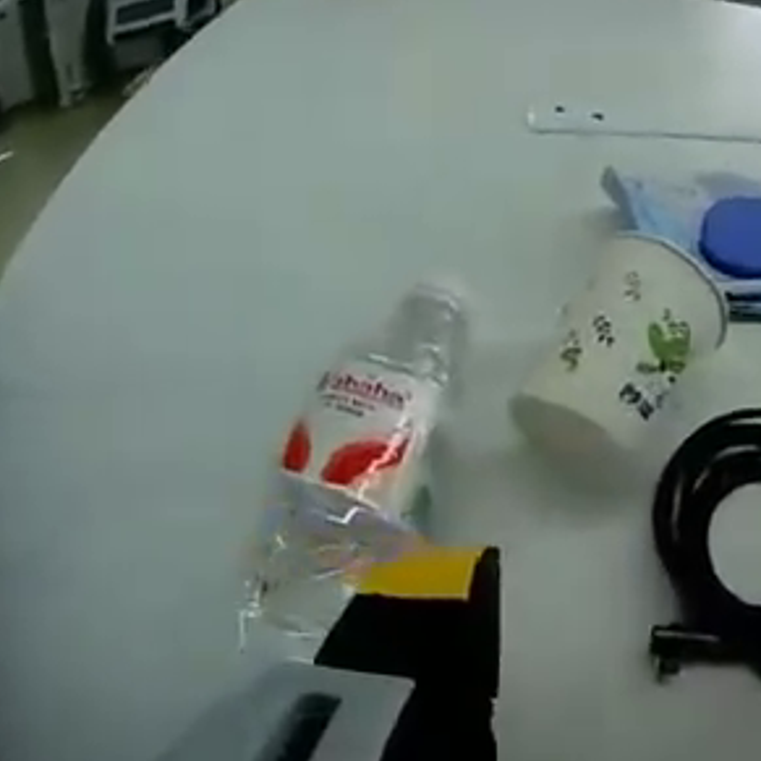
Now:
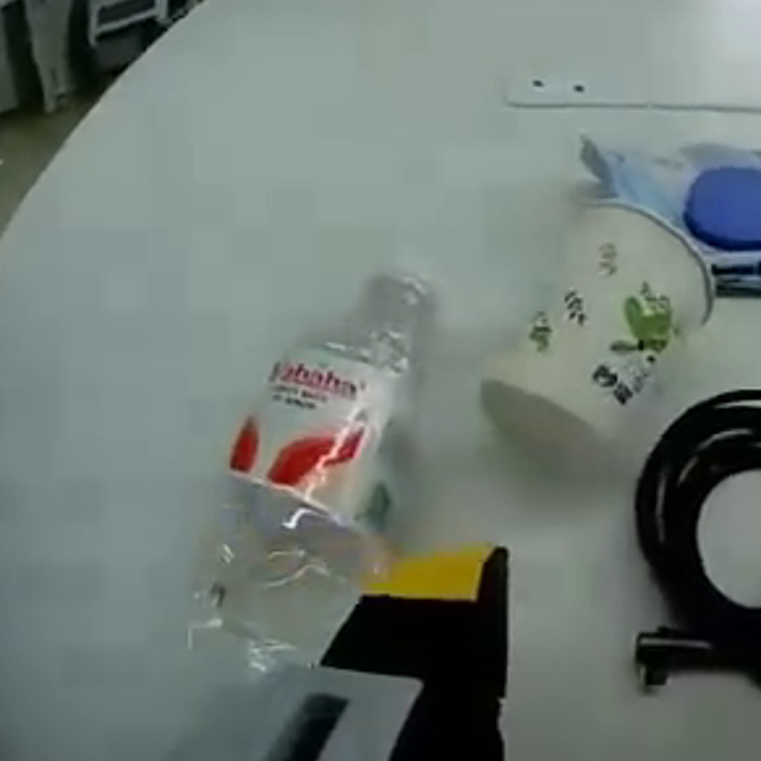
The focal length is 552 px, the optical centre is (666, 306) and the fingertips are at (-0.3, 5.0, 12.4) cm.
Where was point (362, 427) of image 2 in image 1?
[408, 434]
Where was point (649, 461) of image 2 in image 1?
[666, 471]
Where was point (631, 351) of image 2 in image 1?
[653, 372]
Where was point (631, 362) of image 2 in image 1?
[653, 382]
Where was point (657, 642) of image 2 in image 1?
[670, 634]
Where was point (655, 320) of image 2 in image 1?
[674, 344]
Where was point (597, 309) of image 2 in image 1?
[624, 333]
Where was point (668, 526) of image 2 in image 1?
[682, 530]
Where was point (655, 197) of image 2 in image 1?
[672, 226]
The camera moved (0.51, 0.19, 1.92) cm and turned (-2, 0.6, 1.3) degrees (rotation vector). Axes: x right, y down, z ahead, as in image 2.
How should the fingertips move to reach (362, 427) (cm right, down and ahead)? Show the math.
Same point in image 1: (408, 434)
Lens distortion: too large to triangulate
Depth by eye ≈ 13.7 cm
Right of the camera ≈ -8.6 cm
Down from the camera ≈ 3.5 cm
From the fingertips = (right, down, depth) - fingertips = (-8.6, 3.5, 13.7) - (-0.3, 5.0, 12.4) = (-8.3, -1.5, 1.3) cm
Between the fingers? no
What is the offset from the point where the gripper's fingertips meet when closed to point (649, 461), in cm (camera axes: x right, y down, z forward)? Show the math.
Same point in image 1: (666, 471)
Lens distortion: small
Without the rotation = (666, 471) rotated by (2, -0.6, -1.3) degrees = (664, 450)
Shift in x = 664 - 649 = 15 px
Pixels from centre = 664 - 666 = -2 px
Depth = (focal length * move right - pixels from centre * move ahead) / shift = (552 * 0.51 - (-2) * 1.92) / 15 = (281.52 - (-3.84)) / 15 = 285.36 / 15 = 19.0 cm
Right of the camera = (x - centre x) * depth / focal length = (649 - 666) * 19.0 / 552 = -0.6 cm
Down from the camera = (y - centre y) * depth / focal length = (461 - 306) * 19.0 / 552 = 5.3 cm
From the fingertips = (right, down, depth) - fingertips = (-0.6, 5.3, 19.0) - (-0.3, 5.0, 12.4) = (-0.3, 0.3, 6.6) cm
Between the fingers? no
